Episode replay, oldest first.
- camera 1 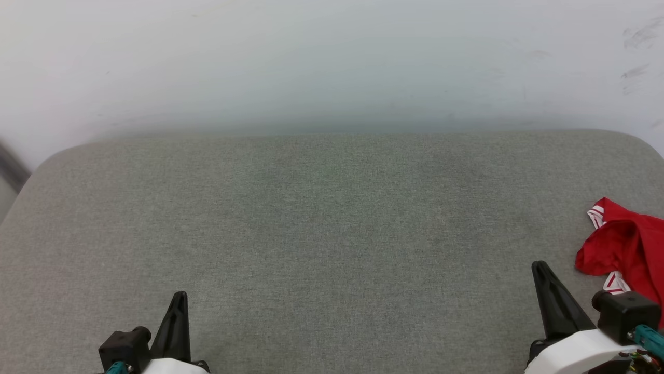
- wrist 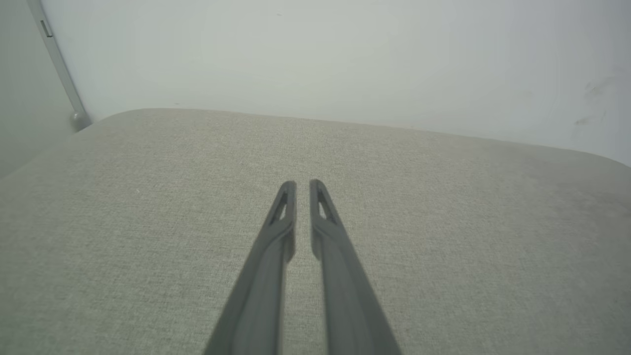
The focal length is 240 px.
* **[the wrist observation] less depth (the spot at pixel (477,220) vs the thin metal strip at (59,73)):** The spot at pixel (477,220).
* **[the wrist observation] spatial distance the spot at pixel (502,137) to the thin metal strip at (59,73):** 48 in.
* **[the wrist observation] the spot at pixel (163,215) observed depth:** 9 in.
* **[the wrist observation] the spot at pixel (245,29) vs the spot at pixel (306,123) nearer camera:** The spot at pixel (306,123).
